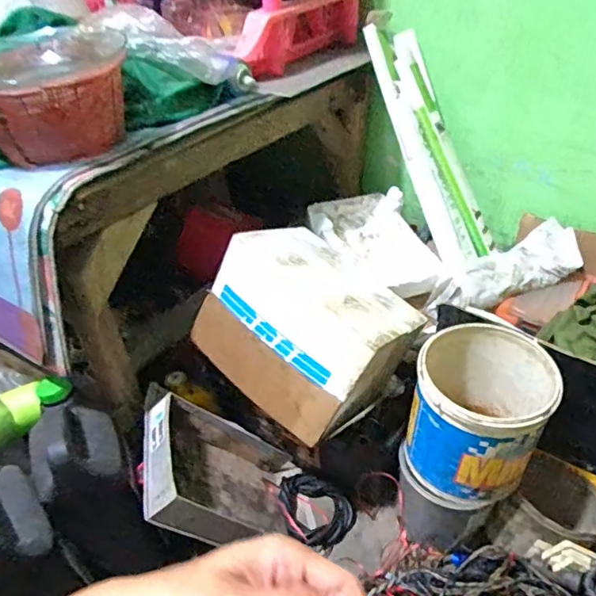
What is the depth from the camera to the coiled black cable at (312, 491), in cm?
93.2
